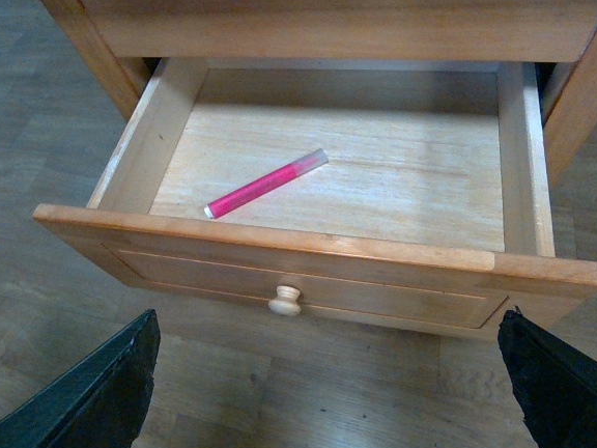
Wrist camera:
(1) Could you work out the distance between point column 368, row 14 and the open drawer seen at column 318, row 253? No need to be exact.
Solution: ~0.17 m
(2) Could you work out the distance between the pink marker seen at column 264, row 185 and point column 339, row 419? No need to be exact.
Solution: ~0.36 m
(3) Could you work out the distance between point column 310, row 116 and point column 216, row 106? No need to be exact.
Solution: ~0.11 m
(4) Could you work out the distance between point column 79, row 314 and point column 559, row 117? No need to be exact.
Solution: ~0.73 m
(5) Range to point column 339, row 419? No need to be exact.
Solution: ~0.56 m
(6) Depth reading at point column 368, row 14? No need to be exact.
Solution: ~0.29 m
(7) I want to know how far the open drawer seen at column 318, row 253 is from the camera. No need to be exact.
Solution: ~0.25 m
